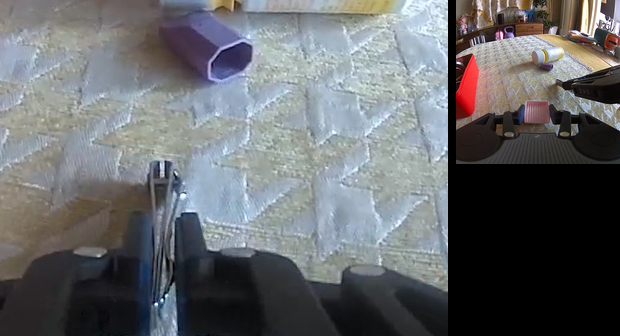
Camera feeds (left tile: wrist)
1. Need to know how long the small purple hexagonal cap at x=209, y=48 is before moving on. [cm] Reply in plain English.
My estimate is 3.3 centimetres.
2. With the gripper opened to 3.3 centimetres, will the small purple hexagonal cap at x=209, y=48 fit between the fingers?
Yes.
